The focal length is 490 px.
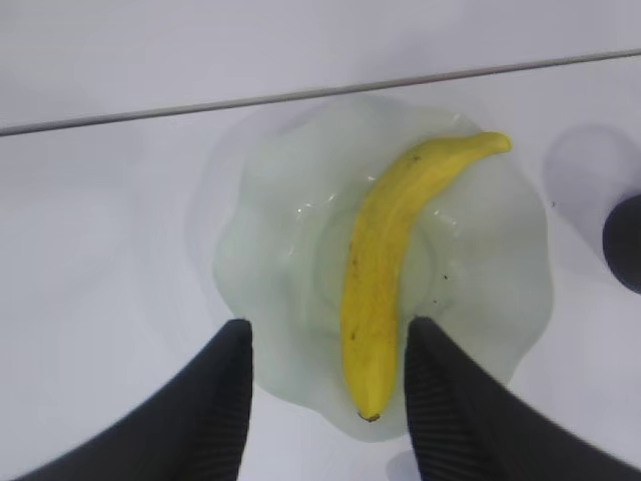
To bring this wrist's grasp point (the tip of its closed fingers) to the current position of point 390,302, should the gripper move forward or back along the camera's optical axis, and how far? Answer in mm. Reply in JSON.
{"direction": "forward", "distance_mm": 205}

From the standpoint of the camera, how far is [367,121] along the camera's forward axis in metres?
0.339

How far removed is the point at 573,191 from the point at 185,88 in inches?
12.27

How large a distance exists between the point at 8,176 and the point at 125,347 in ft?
0.499

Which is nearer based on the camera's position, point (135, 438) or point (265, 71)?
point (135, 438)

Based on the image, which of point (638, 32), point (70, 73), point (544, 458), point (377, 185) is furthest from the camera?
point (638, 32)

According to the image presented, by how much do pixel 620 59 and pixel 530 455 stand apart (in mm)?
434

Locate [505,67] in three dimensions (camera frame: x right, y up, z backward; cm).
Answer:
(14.8, 12.7, -39.9)

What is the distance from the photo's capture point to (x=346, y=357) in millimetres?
314

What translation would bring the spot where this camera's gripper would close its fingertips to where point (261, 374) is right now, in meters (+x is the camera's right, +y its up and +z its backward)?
(-0.042, -0.067, -0.206)

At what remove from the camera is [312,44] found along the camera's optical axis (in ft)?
1.285

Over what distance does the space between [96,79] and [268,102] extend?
13.1 cm

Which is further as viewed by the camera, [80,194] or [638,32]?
[638,32]

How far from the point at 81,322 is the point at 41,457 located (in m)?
0.094

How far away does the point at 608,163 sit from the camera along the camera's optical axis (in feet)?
1.287

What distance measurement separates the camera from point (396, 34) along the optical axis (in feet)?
1.302

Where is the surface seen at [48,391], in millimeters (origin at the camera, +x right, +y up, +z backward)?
(-190, -116, -347)

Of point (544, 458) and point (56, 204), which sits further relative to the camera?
point (56, 204)

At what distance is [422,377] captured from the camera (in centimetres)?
10.3

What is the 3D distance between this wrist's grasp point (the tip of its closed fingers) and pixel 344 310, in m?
0.205

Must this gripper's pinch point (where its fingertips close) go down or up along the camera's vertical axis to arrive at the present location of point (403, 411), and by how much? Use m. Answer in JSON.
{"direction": "down", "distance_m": 0.085}

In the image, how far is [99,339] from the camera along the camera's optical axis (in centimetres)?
35.3

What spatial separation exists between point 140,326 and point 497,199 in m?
0.268

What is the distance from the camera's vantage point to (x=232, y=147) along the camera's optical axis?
1.238ft

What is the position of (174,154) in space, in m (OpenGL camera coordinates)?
(-0.111, 0.053, -0.374)

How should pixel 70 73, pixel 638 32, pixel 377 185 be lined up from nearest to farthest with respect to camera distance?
1. pixel 377 185
2. pixel 70 73
3. pixel 638 32

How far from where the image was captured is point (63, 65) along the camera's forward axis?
37.8cm
